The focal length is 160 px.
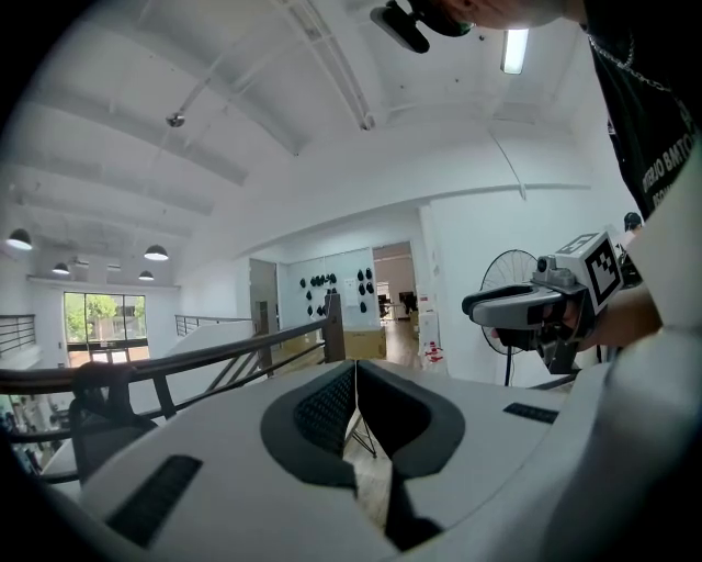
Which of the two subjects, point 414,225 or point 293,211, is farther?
point 414,225

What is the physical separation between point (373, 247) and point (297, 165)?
7.422 ft

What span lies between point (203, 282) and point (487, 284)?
5.374 metres

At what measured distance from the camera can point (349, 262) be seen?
390.5 centimetres

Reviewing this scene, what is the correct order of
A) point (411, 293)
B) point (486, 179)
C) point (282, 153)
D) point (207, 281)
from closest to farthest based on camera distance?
1. point (486, 179)
2. point (282, 153)
3. point (207, 281)
4. point (411, 293)

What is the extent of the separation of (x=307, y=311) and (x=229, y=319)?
1867 millimetres

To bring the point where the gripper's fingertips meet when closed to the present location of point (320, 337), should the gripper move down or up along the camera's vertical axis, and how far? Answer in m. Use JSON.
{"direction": "down", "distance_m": 0.535}

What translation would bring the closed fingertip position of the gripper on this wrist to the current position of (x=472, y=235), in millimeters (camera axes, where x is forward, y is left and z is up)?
(1224, -1112, 471)

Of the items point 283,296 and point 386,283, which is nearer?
point 283,296

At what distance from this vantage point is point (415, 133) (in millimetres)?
1546

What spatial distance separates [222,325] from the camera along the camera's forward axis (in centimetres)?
188.1

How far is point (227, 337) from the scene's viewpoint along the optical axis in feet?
6.288

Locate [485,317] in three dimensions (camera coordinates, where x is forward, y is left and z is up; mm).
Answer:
(146, -140, -40)

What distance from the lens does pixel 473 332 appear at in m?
1.282

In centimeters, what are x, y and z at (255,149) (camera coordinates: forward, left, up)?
(203.9, 158.6, 210.9)

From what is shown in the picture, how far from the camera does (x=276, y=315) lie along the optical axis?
405.2 centimetres

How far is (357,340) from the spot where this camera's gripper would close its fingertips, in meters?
3.339

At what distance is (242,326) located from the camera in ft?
7.125

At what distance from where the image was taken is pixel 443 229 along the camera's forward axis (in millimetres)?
1441

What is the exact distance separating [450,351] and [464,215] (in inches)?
51.96

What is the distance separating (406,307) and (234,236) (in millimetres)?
5654

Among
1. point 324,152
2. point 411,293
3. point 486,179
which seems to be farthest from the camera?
point 411,293

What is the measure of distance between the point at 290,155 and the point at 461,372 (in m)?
3.676

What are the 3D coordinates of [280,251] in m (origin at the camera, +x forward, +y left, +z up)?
(4.241, 1.970, 0.756)

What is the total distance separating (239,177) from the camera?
99.48 inches

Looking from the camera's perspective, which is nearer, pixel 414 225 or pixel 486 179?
pixel 486 179

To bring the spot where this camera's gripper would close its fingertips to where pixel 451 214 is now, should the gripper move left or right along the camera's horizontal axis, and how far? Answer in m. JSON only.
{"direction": "right", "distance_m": 0.952}
